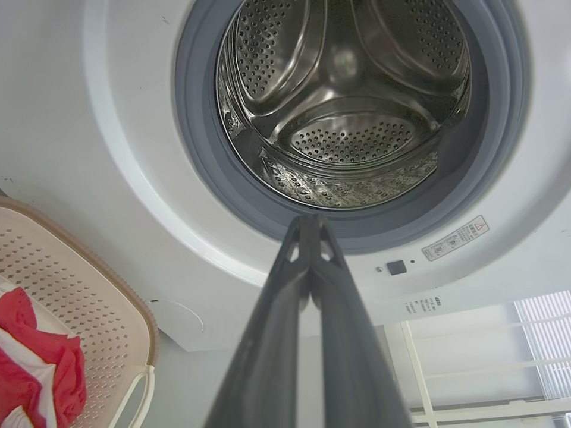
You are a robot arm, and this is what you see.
Q1. Compute the norm of the vector from the surface at (242, 60) to the surface at (0, 308).
A1. 58.8 centimeters

Q2. What is the direct line distance between the surface at (397, 288) and the surface at (110, 202)?
A2. 39.9 centimeters

Q3. Depth to the surface at (242, 60), please.
A3. 65.6 centimeters

Q4. How distant is the surface at (401, 48) from the surface at (426, 44)?
A4. 4.7 centimeters

Q5. Is it the surface at (397, 288) or the surface at (426, 44) that's closer to the camera?
A5. the surface at (397, 288)

Q6. What distance separates the surface at (159, 106) from the camera?
A6. 32.7 centimeters

Q7. Looking at this photo, what's the depth of the surface at (401, 48)?
A7. 55.0 centimeters

Q8. How far is the surface at (0, 308) from me, looking through this camera?
A8. 33.5 centimeters

